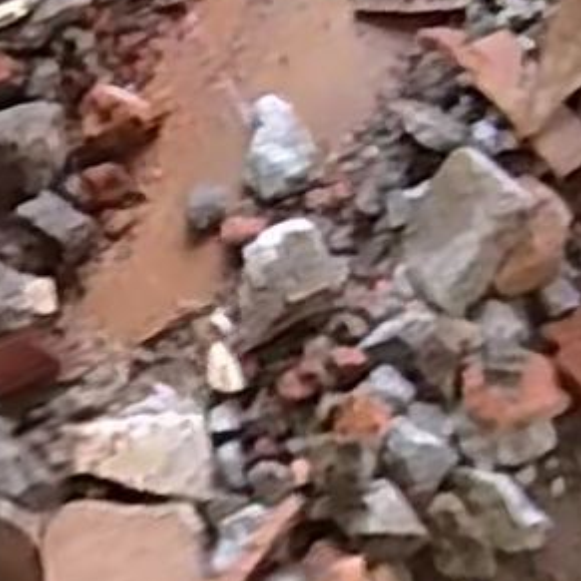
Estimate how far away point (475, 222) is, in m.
0.846
